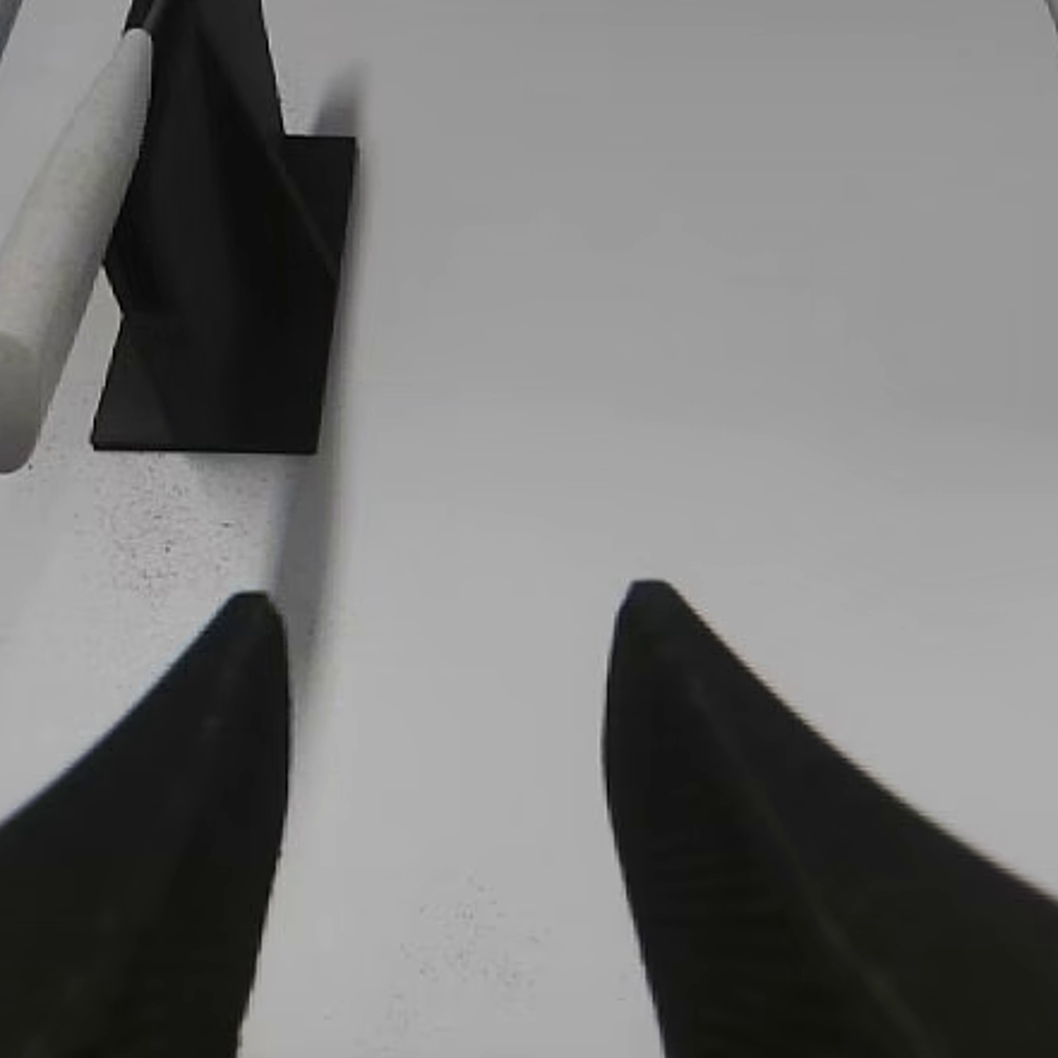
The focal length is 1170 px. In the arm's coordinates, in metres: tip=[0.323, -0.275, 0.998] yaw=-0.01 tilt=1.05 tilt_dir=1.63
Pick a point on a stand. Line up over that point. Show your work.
Stand: pixel (231, 267)
Going straight down, the gripper lands at: (554, 1042)
Error right in the picture: about -0.090 m
Error up in the picture: about 0.228 m
Picture right, in the arm's axes = (cos(yaw), sin(yaw)) = (cos(-0.01), sin(-0.01)) = (1.000, -0.010)
Picture up, in the arm's axes = (-sin(yaw), cos(yaw)) = (0.010, 1.000)
Move = error right * picture right + error up * picture up = -0.090 * (1.000, -0.010) + 0.228 * (0.010, 1.000) = (-0.088, 0.229) m
Target = tip + move = (0.323, -0.275) + (-0.088, 0.229) = (0.235, -0.046) m
Distance to move = sqrt((-0.088)^2 + 0.229^2) = 0.245 m
Lined up before the move (within 0.02 m)? 0.245 >= 0.02, so no
